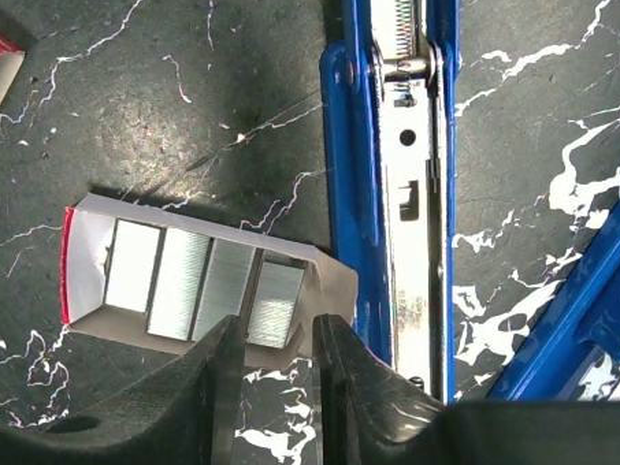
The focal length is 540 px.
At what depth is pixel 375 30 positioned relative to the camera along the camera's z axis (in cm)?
12.3

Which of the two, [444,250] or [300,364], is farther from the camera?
[300,364]

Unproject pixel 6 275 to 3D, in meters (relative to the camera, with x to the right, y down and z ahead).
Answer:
(-0.091, 0.013, 0.160)

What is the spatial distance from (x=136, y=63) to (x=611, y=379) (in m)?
0.17

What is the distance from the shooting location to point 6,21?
0.14 m

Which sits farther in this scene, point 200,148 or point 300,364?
point 300,364

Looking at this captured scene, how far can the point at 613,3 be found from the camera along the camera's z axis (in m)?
0.14

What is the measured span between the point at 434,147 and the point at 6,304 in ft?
0.44

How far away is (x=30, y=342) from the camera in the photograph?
168 millimetres

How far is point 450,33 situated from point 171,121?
0.07 meters

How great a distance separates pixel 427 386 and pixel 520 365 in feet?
0.15

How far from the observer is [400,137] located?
12.8 centimetres

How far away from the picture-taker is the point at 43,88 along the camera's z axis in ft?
0.47

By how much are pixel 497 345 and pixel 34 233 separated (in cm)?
15.0

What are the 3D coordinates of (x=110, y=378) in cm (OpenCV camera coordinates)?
(-6.6, 4.8, 17.4)

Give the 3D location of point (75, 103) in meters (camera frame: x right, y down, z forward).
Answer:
(-0.063, -0.035, 0.145)

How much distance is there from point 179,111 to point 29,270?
6.7 cm

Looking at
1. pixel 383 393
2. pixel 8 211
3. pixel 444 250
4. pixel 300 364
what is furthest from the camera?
pixel 300 364

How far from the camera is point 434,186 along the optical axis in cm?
13.3

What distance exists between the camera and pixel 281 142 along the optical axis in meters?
0.15

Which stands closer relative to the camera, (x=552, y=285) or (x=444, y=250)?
(x=444, y=250)

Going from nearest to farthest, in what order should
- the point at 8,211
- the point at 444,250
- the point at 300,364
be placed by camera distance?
the point at 444,250 < the point at 8,211 < the point at 300,364

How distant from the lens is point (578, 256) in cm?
16.9
